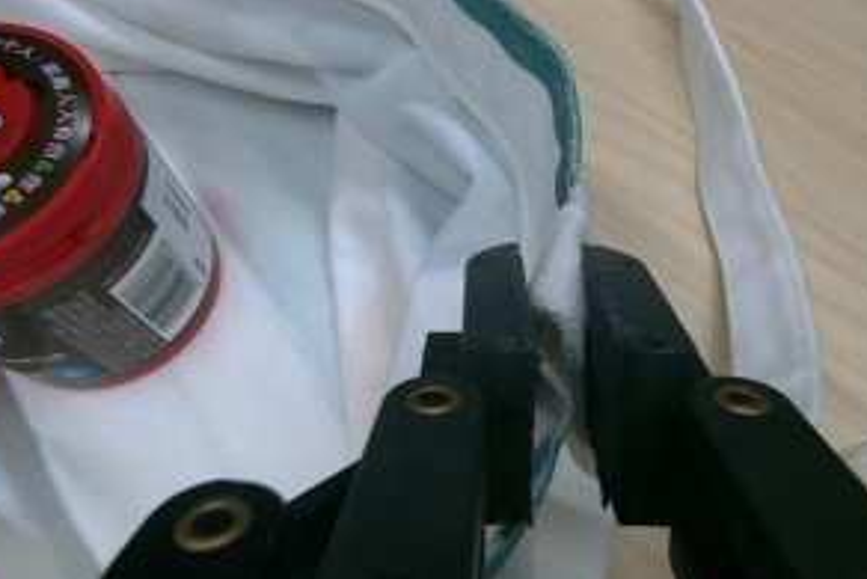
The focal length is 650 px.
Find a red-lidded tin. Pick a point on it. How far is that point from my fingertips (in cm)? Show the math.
Where the fingertips would meet: pixel (542, 295), depth ≈ 11.2 cm
Red-lidded tin: pixel (40, 253), depth ≈ 12.5 cm
Ahead = object depth − fingertip depth = 12.5 − 11.2 = 1.3 cm
Right of the fingertips ≈ -9.7 cm
Down from the fingertips ≈ -0.7 cm
Total distance = √(ahead² + right² + down²) = √(1.3² + (-9.7)² + (-0.7)²) = 9.8 cm
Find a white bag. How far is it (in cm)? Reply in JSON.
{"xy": [345, 90], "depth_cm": 19.3}
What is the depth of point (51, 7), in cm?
20.4
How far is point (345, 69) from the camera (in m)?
0.186
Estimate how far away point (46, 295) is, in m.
0.133
